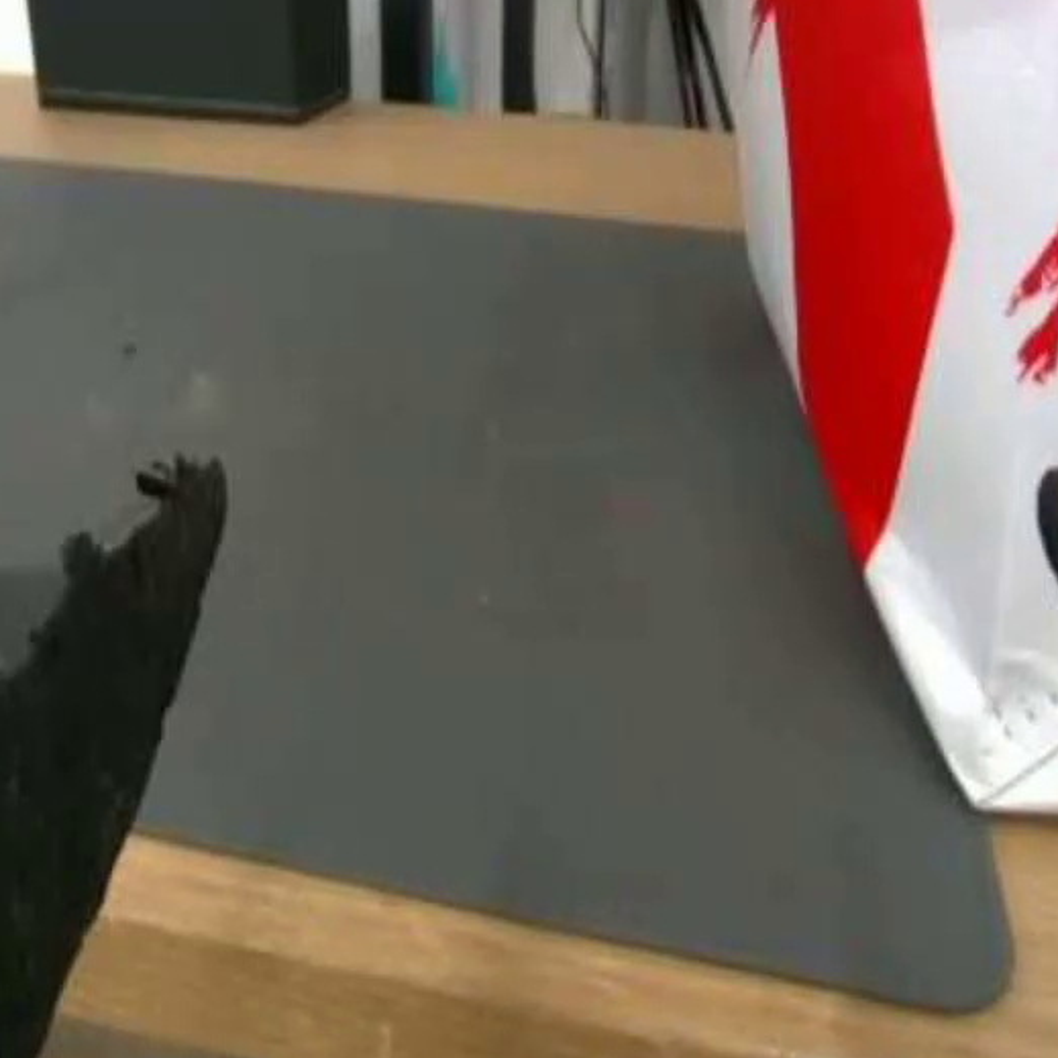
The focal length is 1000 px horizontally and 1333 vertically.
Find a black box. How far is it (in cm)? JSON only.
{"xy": [155, 19], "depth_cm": 70.7}
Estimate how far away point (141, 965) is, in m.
0.198
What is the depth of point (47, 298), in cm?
43.2
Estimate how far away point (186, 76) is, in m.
0.718
